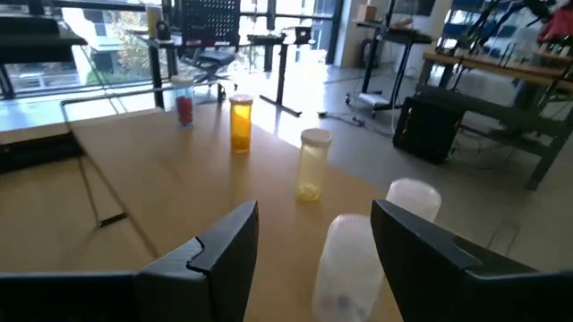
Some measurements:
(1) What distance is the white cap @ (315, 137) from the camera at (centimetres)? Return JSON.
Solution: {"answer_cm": 23.8}
